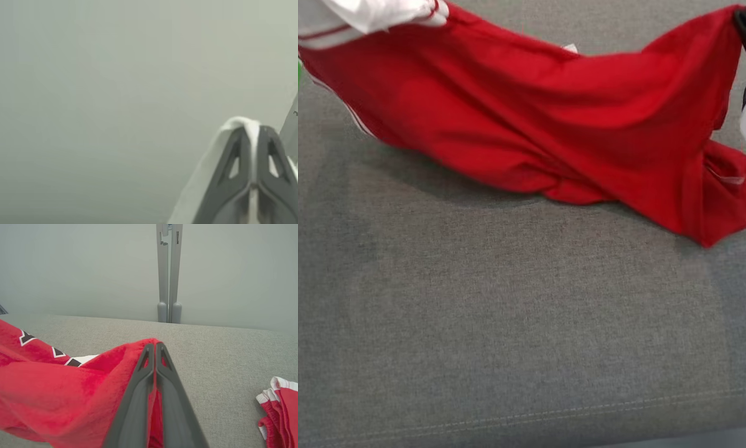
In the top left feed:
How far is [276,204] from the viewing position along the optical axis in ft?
0.23

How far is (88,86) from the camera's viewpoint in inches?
23.26

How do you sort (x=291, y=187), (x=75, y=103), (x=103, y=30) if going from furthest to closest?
(x=75, y=103)
(x=103, y=30)
(x=291, y=187)

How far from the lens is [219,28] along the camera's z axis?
534mm

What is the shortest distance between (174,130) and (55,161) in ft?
0.74

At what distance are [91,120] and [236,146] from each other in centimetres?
54.3

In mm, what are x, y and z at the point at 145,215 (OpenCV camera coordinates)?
(-7, 224, 720)

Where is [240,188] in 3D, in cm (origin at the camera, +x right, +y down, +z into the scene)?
(2.2, 1.9, 7.5)

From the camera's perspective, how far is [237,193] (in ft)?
0.24

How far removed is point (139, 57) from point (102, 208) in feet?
1.11

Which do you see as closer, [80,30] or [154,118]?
[80,30]

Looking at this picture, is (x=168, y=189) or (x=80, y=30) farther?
(x=168, y=189)

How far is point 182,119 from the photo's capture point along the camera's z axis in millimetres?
612

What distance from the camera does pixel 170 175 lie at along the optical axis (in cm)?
67.0

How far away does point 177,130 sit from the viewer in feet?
2.04

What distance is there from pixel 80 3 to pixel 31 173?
335 mm

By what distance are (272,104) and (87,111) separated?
1.116ft

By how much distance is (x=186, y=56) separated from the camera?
558 mm

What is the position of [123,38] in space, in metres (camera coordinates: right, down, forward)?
(-0.037, -0.118, 0.551)

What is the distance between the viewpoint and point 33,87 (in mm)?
595

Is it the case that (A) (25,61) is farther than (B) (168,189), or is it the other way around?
(B) (168,189)

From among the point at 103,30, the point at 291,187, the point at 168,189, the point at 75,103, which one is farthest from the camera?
the point at 168,189
